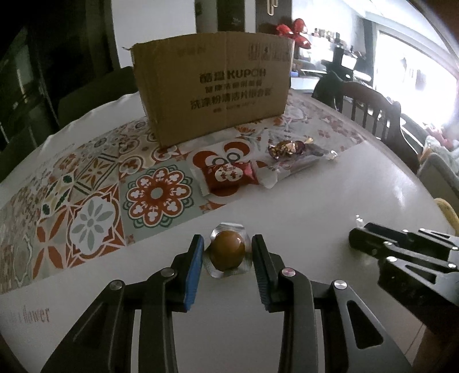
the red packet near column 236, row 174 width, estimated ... 2.4 centimeters
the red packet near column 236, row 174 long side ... 4.9 centimeters
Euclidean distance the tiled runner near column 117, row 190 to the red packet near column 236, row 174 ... 14.4 centimeters
